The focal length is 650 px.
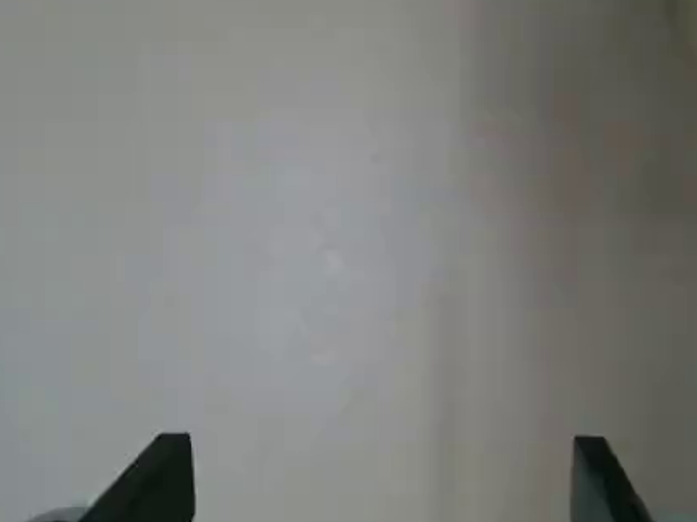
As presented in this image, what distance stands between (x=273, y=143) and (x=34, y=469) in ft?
1.089

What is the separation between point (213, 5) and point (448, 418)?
32.8cm

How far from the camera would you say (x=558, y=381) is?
0.455 m

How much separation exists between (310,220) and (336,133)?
0.063 metres

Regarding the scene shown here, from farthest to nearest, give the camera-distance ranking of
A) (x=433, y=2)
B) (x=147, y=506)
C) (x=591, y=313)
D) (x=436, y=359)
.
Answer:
(x=436, y=359)
(x=591, y=313)
(x=433, y=2)
(x=147, y=506)

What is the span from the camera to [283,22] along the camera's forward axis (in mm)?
417

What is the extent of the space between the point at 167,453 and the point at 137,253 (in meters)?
0.364

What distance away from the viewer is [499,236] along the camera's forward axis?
432mm

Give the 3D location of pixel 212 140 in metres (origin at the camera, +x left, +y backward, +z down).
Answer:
(0.091, -0.446, -0.082)

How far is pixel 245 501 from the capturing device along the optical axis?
52.4 cm

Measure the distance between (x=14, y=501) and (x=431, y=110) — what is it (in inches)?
18.00

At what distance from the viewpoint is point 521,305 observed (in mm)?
443

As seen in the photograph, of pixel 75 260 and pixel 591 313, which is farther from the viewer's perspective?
pixel 75 260

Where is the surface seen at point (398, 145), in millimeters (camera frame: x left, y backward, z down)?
(-34, -427, -77)

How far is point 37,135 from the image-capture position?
1.528 feet

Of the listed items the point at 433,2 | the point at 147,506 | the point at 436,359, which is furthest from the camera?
the point at 436,359

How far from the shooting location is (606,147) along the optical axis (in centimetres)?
40.4

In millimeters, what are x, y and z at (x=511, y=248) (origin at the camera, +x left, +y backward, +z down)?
(-112, -434, -9)

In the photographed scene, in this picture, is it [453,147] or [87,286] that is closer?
[453,147]

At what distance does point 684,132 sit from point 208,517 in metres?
0.456

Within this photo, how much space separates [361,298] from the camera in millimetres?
461

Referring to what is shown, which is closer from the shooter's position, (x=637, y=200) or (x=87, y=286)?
(x=637, y=200)

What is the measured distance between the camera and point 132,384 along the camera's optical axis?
510 millimetres
